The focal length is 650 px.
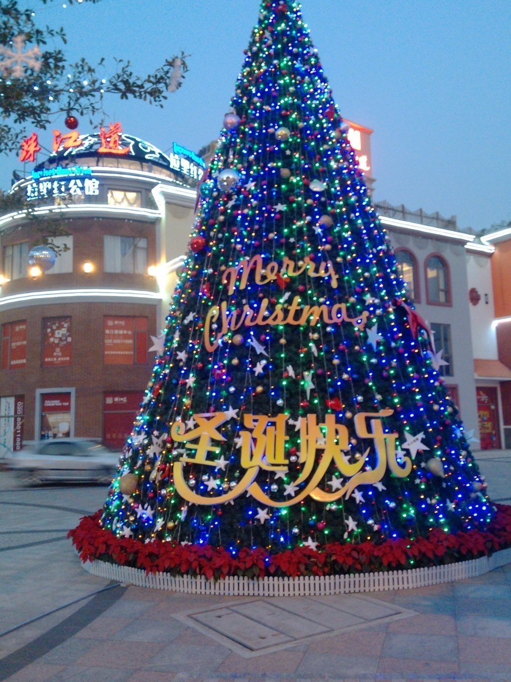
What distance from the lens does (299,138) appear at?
25.8 feet

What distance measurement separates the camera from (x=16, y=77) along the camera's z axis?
645 centimetres

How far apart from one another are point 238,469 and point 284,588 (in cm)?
122

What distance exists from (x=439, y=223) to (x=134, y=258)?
14.7m

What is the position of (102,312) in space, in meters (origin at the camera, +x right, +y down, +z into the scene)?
(-6.08, -1.16, 26.00)

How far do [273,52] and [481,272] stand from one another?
2647 centimetres

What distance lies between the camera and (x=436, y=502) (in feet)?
22.2

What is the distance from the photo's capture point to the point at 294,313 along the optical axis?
7158 mm

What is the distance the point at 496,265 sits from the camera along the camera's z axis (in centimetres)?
3235

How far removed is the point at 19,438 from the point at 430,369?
2255cm

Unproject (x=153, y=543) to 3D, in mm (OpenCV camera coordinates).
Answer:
(-1037, 2060, 6691)

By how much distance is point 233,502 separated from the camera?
6.60 meters

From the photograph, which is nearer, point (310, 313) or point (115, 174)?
point (310, 313)

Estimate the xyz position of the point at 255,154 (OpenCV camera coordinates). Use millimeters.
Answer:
(-6, -2285, 7884)

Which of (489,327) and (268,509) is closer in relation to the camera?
(268,509)

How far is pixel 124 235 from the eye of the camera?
87.9ft

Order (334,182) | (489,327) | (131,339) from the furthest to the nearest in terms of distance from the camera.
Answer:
(489,327)
(131,339)
(334,182)

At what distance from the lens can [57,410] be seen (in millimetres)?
25968

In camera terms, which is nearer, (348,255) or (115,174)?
(348,255)

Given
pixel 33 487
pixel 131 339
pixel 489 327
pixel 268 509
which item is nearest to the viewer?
pixel 268 509

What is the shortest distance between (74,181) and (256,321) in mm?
21474

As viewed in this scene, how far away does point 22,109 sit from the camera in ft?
21.4

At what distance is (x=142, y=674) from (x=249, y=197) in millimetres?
5188
